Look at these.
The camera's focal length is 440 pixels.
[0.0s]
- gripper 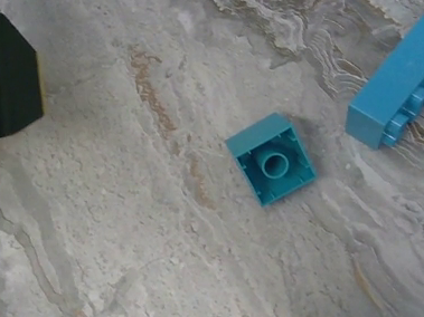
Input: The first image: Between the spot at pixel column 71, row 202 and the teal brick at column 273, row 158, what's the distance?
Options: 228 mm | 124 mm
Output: 124 mm
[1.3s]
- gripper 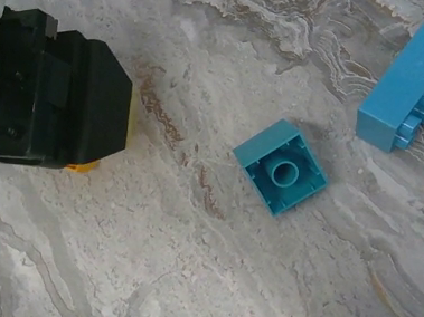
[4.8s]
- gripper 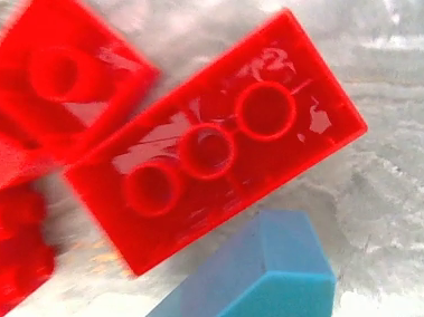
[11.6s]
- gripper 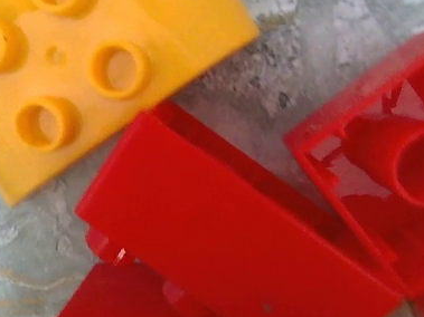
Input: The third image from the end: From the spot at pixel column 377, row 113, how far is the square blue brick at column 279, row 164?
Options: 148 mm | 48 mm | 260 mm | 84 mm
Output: 48 mm
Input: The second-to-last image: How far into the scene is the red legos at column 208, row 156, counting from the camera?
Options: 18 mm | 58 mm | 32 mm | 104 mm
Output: 104 mm
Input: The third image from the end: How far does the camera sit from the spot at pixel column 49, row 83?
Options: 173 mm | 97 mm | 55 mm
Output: 173 mm
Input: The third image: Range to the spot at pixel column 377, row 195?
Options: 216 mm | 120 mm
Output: 120 mm
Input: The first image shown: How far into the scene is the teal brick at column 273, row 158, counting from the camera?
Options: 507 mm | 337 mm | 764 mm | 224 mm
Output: 224 mm
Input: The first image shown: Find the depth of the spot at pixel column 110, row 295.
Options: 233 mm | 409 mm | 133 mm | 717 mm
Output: 233 mm
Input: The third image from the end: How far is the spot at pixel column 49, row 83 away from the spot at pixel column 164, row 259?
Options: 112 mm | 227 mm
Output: 112 mm
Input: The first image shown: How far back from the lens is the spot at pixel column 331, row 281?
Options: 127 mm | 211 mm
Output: 211 mm
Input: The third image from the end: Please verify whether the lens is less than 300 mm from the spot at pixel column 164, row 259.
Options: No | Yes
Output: Yes
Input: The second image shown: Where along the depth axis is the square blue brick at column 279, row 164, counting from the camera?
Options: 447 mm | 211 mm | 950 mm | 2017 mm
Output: 211 mm
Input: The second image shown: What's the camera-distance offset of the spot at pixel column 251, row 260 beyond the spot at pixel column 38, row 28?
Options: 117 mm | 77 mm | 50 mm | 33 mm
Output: 50 mm
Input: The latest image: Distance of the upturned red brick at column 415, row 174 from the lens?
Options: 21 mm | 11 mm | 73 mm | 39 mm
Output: 73 mm
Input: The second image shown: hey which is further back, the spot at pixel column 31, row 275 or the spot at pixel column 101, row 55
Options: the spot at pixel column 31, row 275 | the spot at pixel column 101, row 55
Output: the spot at pixel column 31, row 275
